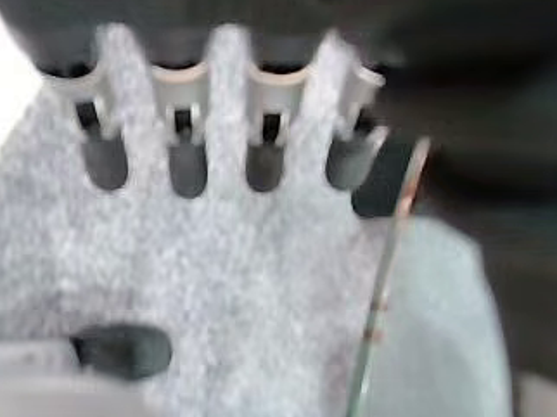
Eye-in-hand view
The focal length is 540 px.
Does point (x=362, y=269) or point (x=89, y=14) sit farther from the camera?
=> point (x=362, y=269)
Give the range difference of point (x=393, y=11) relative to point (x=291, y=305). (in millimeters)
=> -588
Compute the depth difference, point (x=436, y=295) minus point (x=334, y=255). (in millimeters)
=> -414
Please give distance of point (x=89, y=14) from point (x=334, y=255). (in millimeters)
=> 617
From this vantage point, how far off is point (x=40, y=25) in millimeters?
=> 126
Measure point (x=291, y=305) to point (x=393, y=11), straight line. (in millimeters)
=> 609
